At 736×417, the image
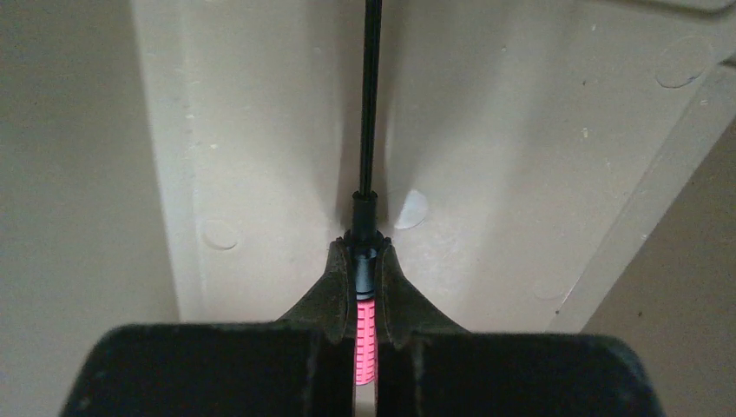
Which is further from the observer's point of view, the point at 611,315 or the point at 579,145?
the point at 611,315

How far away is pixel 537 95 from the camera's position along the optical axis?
0.122 meters

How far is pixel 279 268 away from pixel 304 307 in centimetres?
8.6

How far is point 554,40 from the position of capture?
0.113 m

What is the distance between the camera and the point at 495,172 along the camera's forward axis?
138mm

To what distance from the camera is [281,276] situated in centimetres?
17.0

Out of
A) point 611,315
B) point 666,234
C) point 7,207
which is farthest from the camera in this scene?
point 611,315

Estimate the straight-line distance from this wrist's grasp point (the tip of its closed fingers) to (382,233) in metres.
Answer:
0.011

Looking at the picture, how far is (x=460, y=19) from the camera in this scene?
0.111 m

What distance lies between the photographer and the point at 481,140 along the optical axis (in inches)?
5.18

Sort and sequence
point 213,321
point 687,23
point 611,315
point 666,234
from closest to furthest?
point 687,23
point 666,234
point 611,315
point 213,321

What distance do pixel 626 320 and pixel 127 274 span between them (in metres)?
0.193

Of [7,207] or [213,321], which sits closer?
[7,207]

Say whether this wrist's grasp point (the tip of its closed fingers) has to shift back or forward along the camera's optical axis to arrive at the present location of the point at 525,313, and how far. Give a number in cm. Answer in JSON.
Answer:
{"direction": "forward", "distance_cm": 2.8}

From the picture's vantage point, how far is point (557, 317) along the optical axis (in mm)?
177

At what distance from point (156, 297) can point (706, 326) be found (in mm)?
201

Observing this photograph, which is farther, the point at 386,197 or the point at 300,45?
the point at 386,197

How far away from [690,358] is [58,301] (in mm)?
196

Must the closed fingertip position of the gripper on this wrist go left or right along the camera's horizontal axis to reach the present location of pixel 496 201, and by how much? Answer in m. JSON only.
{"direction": "right", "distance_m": 0.050}

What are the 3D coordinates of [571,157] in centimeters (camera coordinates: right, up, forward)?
(7.2, 1.8, 13.4)

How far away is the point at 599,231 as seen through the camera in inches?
5.90

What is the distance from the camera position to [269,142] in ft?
0.440

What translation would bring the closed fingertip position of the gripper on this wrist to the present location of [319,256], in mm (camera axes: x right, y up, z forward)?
(-21, -4, 13)

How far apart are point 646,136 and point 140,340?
154mm

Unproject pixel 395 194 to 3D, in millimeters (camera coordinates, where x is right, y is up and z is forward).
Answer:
(9, 6, 145)

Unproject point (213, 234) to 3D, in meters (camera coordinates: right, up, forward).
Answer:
(-0.067, -0.011, 0.157)

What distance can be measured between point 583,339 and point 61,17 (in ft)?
0.389
